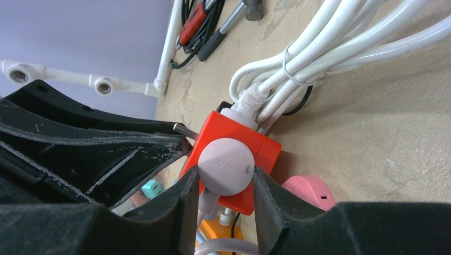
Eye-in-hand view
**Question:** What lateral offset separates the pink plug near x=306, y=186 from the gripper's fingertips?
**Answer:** Something like 5.4cm to the right.

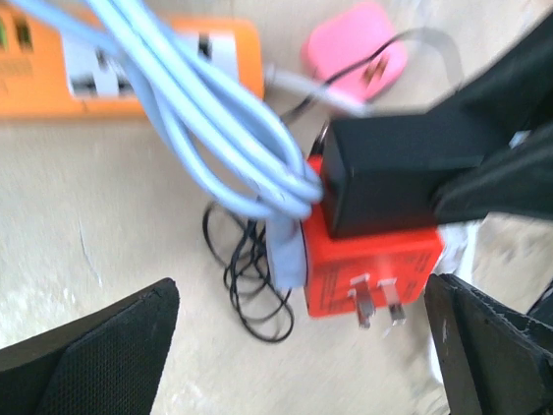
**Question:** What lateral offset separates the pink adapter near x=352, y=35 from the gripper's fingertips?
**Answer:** Something like 2.2cm to the right.

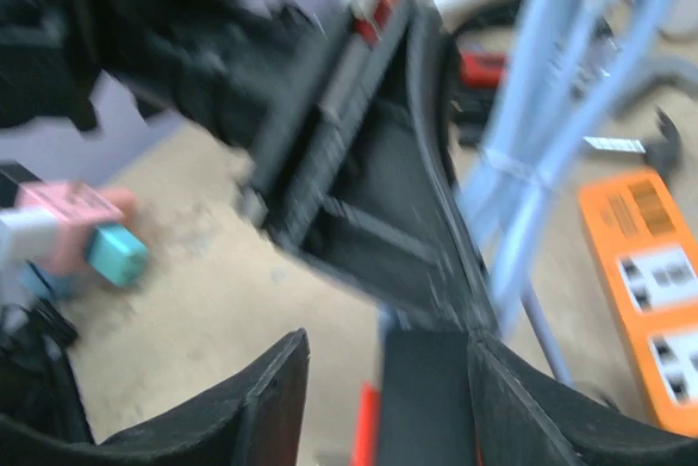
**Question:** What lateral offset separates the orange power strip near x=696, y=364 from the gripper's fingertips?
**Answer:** Something like 13.9cm to the right.

